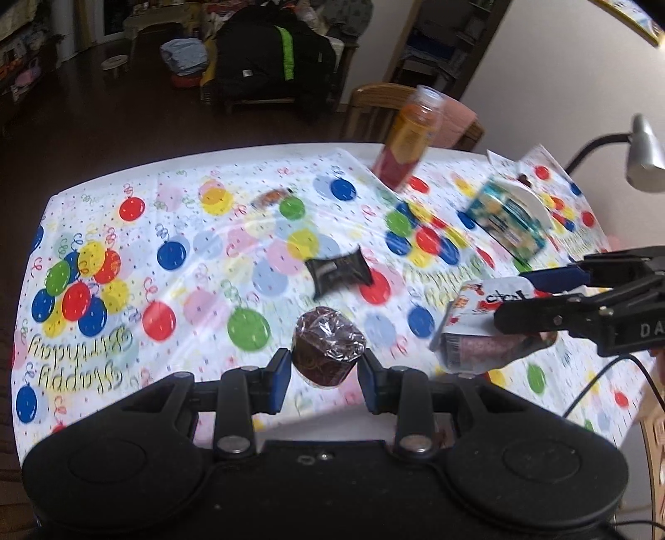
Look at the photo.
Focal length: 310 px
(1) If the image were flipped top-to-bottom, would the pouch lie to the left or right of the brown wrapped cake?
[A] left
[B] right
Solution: [B] right
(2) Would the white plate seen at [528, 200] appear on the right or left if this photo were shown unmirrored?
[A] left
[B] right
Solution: [B] right
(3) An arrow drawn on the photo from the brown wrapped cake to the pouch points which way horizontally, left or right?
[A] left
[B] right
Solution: [B] right
